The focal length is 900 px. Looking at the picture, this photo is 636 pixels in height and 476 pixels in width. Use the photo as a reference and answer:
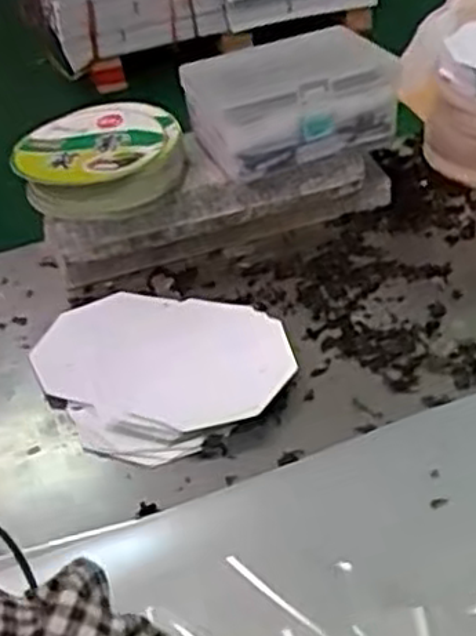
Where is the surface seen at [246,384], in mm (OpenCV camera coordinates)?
(7, 52, 703)

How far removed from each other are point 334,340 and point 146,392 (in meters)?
0.165

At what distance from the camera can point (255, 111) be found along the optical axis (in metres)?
0.785

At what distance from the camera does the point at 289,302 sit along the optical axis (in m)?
0.802

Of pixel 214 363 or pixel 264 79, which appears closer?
pixel 214 363

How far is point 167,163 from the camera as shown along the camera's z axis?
79.8cm

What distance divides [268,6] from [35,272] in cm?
177.2

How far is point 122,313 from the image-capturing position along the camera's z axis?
2.628ft

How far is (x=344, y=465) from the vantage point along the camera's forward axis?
0.638 m

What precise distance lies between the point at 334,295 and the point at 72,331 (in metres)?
0.234

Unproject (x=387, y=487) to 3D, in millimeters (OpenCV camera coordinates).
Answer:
(104, 118, 618)

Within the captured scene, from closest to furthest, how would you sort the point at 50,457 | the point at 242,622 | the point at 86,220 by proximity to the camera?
the point at 242,622
the point at 50,457
the point at 86,220

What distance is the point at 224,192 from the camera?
0.824 m

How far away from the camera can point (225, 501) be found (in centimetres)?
62.8

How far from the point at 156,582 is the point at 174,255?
0.351 m

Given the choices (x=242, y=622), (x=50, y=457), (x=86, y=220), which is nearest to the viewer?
(x=242, y=622)

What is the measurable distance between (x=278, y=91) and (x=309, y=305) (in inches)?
7.38

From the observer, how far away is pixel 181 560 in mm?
601

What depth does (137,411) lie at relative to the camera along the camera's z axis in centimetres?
70.1

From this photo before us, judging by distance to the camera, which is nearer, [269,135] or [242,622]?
[242,622]

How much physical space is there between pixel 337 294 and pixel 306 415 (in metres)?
0.154

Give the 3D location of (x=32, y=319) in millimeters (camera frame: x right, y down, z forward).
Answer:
(-185, 2, 820)
